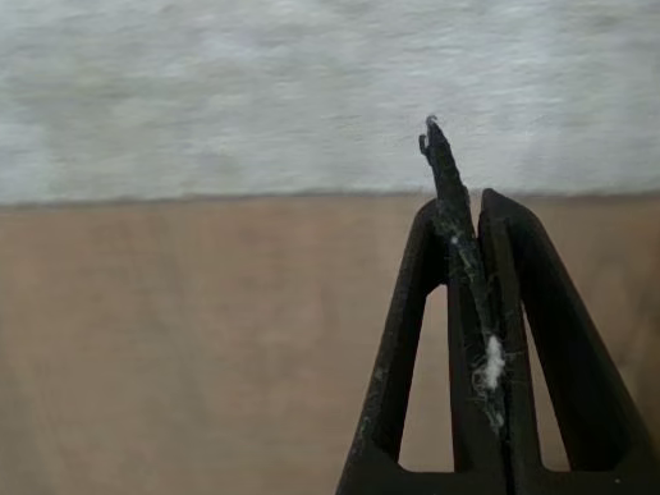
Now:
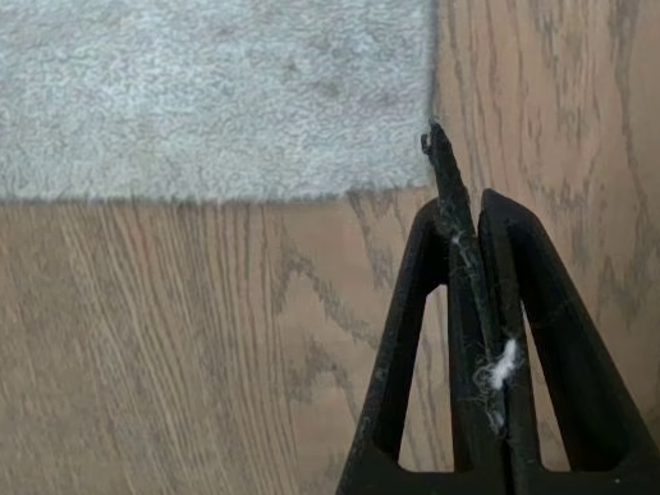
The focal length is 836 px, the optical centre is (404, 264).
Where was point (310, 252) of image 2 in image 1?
[630, 246]
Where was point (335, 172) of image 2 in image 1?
out of view
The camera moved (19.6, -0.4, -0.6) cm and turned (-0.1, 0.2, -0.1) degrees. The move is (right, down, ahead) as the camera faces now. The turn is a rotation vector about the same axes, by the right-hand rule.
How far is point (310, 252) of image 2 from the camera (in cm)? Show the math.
Match in image 1: (630, 246)
Lens distortion: small
Corrected for the turn = (630, 246) rotated by (0.1, -0.2, 0.1) degrees = (627, 245)
Disparity in x = 627 - 310 = 317 px
Pixels from centre = 627 - 404 = 223 px
Depth = (focal length · move right - pixels from centre · move ahead) / disparity = (836 · 19.6 - 223 · (-0.6)) / 317 = (16385.6 - (-133.8)) / 317 = 16519.4 / 317 = 52.1 cm
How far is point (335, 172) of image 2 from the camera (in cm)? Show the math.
Match in image 1: out of view, so can't triangulate
Estimated depth ≈ 47.1 cm
